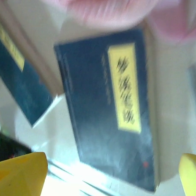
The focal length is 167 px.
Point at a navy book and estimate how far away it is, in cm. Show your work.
Position in the image: (108, 105)
Opposite edges: (98, 36), (127, 182)
Apparent span = √((127 − 98)² + (182 − 36)²) = 149 px
True span ≈ 18.4 cm
Depth = focal length × true span ÷ apparent span = 167 × 18.4 ÷ 149 = 20.6 cm
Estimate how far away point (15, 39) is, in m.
0.243
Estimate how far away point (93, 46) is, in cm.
18.1
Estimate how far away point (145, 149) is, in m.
0.185
